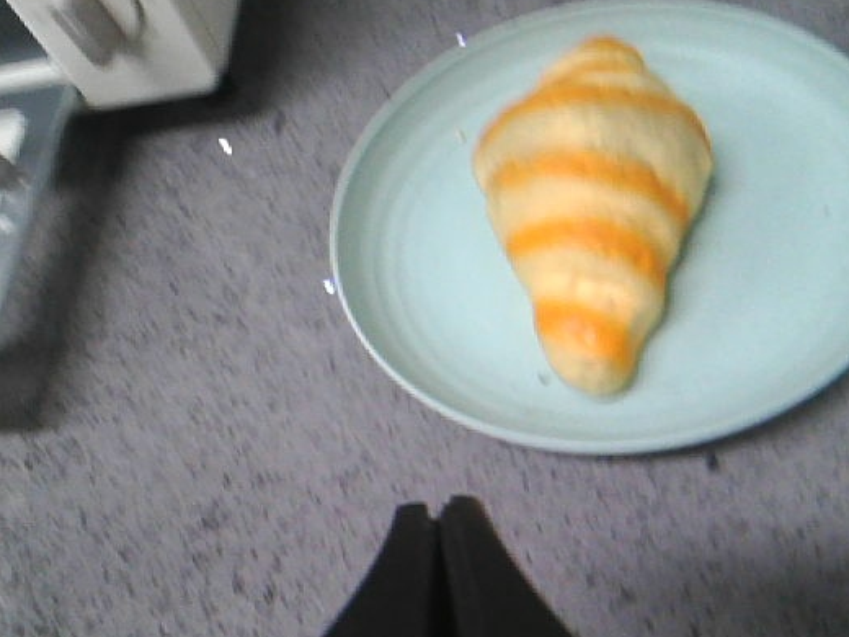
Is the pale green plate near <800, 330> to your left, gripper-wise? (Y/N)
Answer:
N.
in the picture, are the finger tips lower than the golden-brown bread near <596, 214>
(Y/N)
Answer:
Y.
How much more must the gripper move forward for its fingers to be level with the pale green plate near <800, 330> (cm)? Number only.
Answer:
14.8
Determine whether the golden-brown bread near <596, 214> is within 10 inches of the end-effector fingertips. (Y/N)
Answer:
Y.
